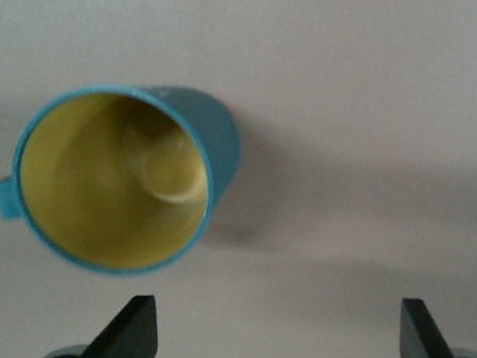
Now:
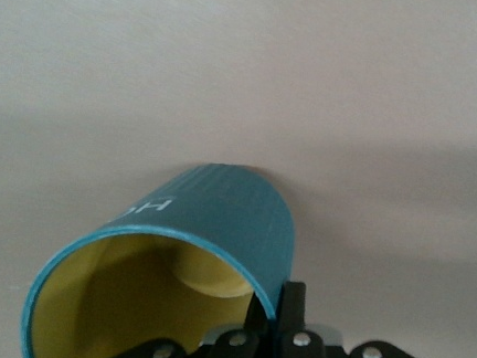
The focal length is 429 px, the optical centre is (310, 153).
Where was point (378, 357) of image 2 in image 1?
on the gripper
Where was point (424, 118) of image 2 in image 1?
[324, 62]
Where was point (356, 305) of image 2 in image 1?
[259, 226]
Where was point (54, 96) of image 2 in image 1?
[3, 20]
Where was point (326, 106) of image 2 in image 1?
[240, 46]
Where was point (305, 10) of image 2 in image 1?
out of view
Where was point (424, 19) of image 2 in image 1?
out of view
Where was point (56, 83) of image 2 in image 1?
[6, 8]
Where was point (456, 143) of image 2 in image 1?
[351, 86]
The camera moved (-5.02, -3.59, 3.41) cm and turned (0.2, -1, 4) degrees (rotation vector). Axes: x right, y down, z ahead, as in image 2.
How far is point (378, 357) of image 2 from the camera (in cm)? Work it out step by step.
In image 1: it moves with the camera, so can't triangulate
Depth by eye ≈ 10.7 cm
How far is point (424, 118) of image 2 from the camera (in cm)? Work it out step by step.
In image 1: (324, 62)
Lens distortion: small
With the camera's turn undone = (324, 62) rotated by (-0.2, 1, -4) degrees = (325, 62)
Parallax in x = 325 - 424 = -99 px
Pixels from centre = 325 - 310 = 15 px
Depth = (focal length * move right - pixels from centre * move ahead) / parallax = (429 * (-5.02) - 15 * 3.41) / (-99) = (-2153.58 - 51.15) / (-99) = -2204.73 / (-99) = 22.3 cm
